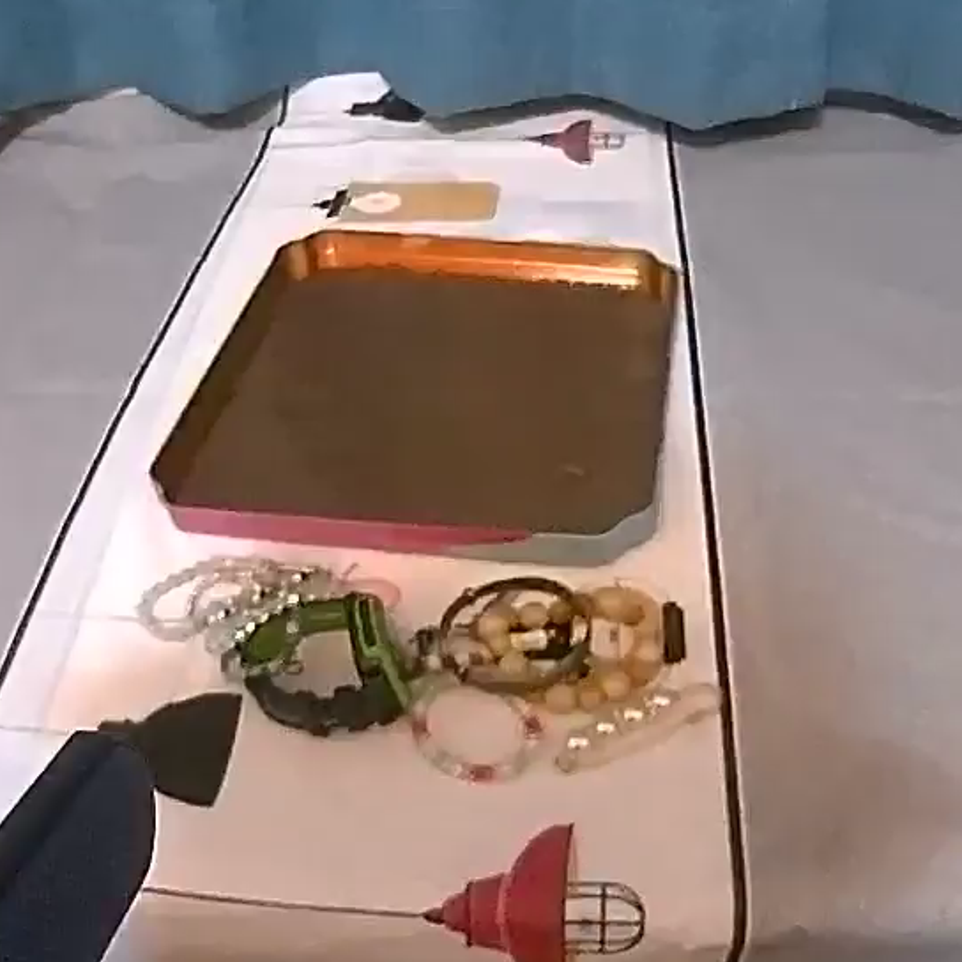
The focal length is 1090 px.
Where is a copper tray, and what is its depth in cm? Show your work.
Location: (400, 389)
Opposite edges: (204, 377), (663, 409)
Apparent size = sqrt((663 - 204)**2 + (409 - 377)**2) = 460 px
True size ~ 25.5 cm
Distance from the camera = focal length * true size / apparent size = 1090 * 25.5 / 460 = 60.4 cm
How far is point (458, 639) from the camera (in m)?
0.454
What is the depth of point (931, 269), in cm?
68.5
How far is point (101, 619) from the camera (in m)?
0.467
